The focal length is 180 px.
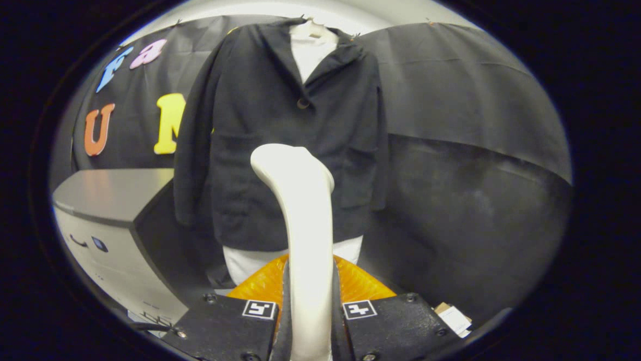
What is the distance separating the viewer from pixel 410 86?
0.478 metres

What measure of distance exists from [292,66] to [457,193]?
557 mm

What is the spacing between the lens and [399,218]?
59.9 cm

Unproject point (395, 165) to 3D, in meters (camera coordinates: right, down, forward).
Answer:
(0.273, -0.063, 0.595)

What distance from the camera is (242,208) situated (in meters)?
0.273

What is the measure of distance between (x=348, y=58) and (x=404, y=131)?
35.5cm

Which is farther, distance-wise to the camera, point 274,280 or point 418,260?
point 418,260

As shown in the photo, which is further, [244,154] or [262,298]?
[244,154]

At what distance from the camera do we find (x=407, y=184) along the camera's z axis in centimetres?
56.1

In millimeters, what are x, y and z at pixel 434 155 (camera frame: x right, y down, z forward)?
(360, -92, 464)

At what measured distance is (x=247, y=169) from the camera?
10.61 inches

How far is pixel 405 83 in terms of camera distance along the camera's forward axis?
0.493 m

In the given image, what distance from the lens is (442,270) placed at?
0.425 meters

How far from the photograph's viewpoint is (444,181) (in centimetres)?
44.1

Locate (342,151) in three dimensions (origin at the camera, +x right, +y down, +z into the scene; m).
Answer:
(0.044, -0.067, 0.343)

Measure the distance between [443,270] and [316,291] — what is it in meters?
0.622

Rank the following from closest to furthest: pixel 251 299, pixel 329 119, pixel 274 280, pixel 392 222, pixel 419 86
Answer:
pixel 251 299 < pixel 274 280 < pixel 329 119 < pixel 419 86 < pixel 392 222

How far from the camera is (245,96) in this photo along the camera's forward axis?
0.792 ft

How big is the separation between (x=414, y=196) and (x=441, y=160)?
0.174 metres

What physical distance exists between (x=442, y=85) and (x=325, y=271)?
0.643 meters

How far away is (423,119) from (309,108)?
0.407 m

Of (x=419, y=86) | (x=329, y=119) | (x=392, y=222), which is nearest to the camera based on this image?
(x=329, y=119)
